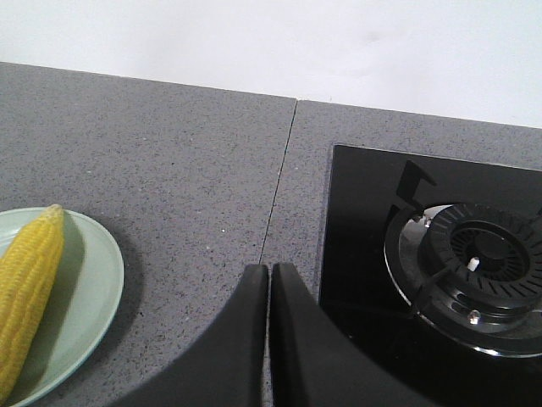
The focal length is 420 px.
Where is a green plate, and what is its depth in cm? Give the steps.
Location: (87, 288)
Edges: (50, 390), (101, 226)
Size in pixels = √((101 − 50)² + (390 − 226)²) = 172 px
True size ≈ 14.8 cm
Depth = focal length × true size / size in pixels = 420 × 14.8 / 172 = 36.1 cm
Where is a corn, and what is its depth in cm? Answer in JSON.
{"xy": [29, 263], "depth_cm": 34.2}
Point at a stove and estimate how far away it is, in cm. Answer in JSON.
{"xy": [432, 284], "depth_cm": 33.6}
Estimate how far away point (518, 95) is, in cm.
57.1
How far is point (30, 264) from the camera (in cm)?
34.2
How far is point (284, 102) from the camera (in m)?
0.621
